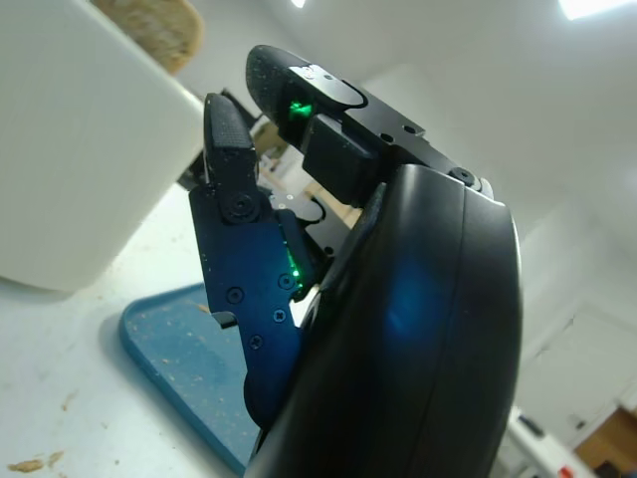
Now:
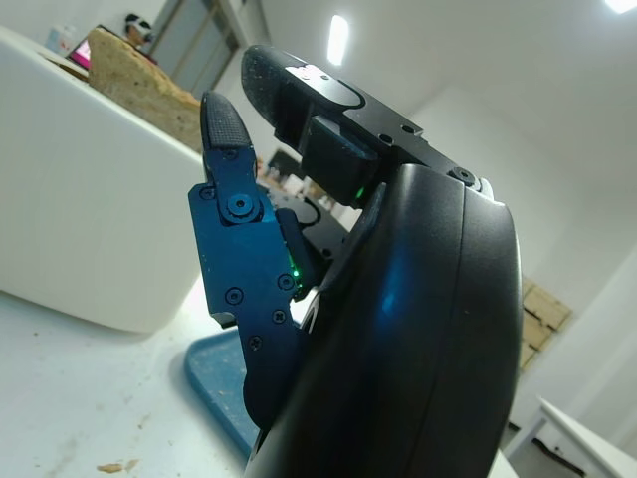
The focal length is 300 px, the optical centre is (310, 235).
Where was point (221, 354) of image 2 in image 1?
[163, 316]
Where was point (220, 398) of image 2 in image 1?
[164, 367]
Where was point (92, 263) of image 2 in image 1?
out of view
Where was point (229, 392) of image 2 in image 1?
[174, 360]
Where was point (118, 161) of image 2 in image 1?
[32, 51]
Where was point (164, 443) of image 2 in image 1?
[96, 426]
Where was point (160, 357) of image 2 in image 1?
[87, 320]
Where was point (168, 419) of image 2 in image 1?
[100, 396]
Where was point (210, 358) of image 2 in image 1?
[150, 322]
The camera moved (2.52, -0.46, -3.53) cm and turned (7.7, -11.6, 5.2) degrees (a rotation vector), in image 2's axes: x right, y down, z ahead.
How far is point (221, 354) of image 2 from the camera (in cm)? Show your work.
Same point in image 1: (163, 316)
Lens distortion: small
Corrected for the turn = (163, 316) rotated by (-7.7, 11.6, -5.2) degrees = (237, 364)
Parallax in x = 237 − 221 = 16 px
Pixels from centre = 237 − 310 = -73 px
Depth = (focal length × move right − pixels from centre × move ahead) / parallax = (300 × 2.52 − (-73) × (-3.53)) / 16 = (756 − 257.69) / 16 = 498.31 / 16 = 31.1 cm
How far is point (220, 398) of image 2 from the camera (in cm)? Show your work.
Same point in image 1: (164, 367)
Lens distortion: small
Corrected for the turn = (164, 367) rotated by (-7.7, 11.6, -5.2) degrees = (240, 417)
Parallax in x = 240 − 220 = 20 px
Pixels from centre = 240 − 310 = -70 px
Depth = (focal length × move right − pixels from centre × move ahead) / parallax = (300 × 2.52 − (-70) × (-3.53)) / 20 = (756 − 247.1) / 20 = 508.9 / 20 = 25.4 cm
